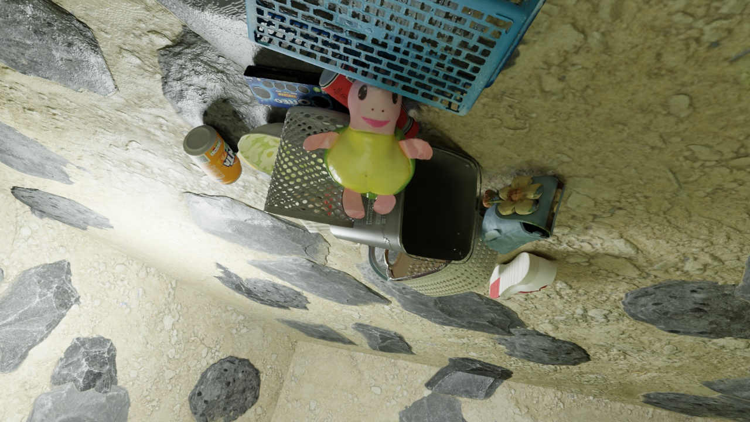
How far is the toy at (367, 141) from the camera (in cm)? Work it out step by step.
Edge pixels: (360, 81), (354, 218)
Physical span across the line of sight ≈ 20.8 cm
Span in pixels = √((360 - 354)² + (218 - 81)²) = 137 px
Focal length ≈ 540 px
Distance = focal length · physical span / span in pixels = 540 · 20.8 / 137 = 82.0 cm
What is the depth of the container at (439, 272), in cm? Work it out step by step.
Edge pixels: (392, 280), (494, 250)
Physical span across the line of sight ≈ 22.8 cm
Span in pixels = √((494 - 392)² + (280 - 250)²) = 106 px
Distance = focal length · physical span / span in pixels = 540 · 22.8 / 106 = 116.2 cm
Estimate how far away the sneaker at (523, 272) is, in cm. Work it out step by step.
Edge pixels: (489, 281), (556, 266)
Physical span across the line of sight ≈ 17.1 cm
Span in pixels = √((556 - 489)² + (281 - 266)²) = 69 px
Distance = focal length · physical span / span in pixels = 540 · 17.1 / 69 = 133.8 cm
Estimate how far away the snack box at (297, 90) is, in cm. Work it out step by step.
Edge pixels: (250, 89), (336, 101)
Physical span across the line of sight ≈ 14.9 cm
Span in pixels = √((336 - 250)² + (101 - 89)²) = 87 px
Distance = focal length · physical span / span in pixels = 540 · 14.9 / 87 = 92.5 cm
